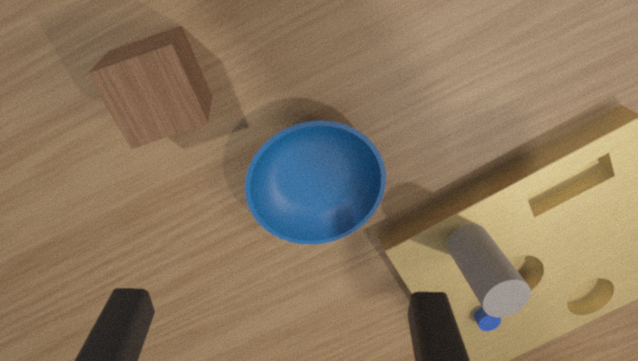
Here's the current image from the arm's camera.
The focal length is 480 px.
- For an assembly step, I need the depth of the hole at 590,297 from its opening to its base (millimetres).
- 14 mm
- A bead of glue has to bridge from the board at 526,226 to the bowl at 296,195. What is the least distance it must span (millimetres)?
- 27 mm
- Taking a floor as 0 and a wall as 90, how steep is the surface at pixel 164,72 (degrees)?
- 0°
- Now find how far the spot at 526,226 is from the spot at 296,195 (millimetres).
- 157 mm
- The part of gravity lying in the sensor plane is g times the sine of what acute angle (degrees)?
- 30°
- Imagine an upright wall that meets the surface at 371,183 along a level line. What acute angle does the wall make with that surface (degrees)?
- 40°
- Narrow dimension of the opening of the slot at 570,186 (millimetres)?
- 20 mm
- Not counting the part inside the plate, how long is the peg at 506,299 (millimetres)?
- 56 mm
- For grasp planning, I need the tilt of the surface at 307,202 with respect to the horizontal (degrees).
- 2°
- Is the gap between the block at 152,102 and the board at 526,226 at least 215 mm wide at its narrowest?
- Nope
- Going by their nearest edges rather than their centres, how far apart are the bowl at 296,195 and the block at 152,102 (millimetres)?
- 35 mm
